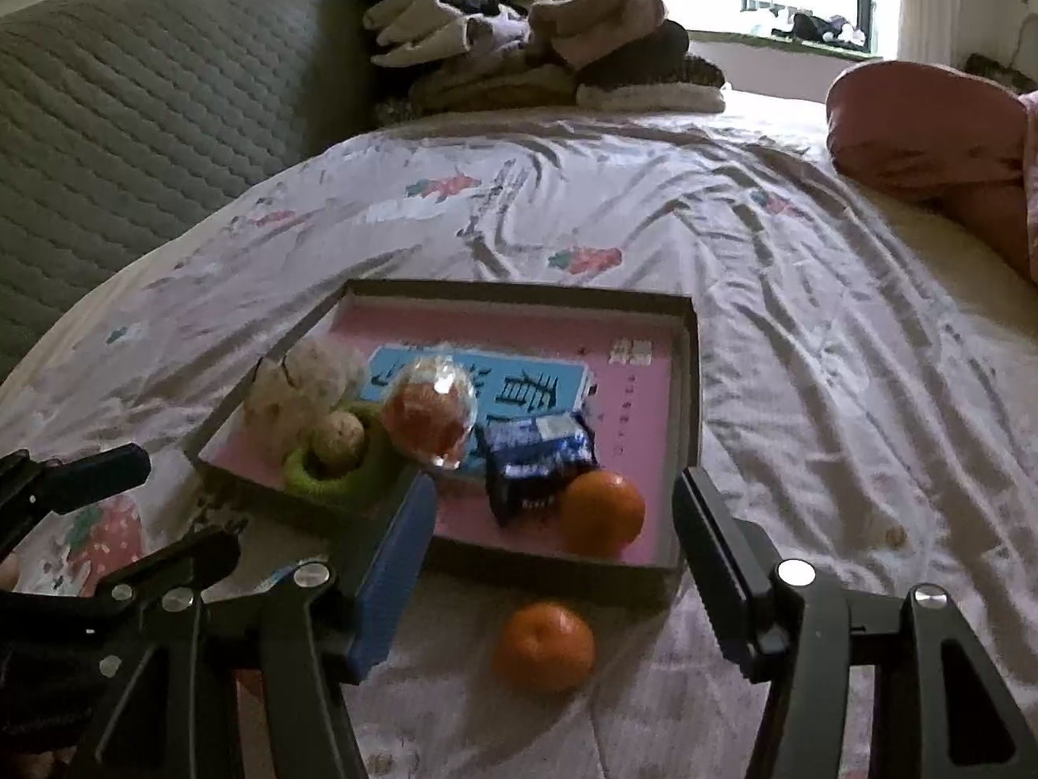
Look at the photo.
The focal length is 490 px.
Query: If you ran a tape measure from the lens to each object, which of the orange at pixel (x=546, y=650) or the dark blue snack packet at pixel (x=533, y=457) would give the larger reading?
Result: the dark blue snack packet
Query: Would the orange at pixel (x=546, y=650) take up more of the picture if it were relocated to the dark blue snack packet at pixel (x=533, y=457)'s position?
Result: no
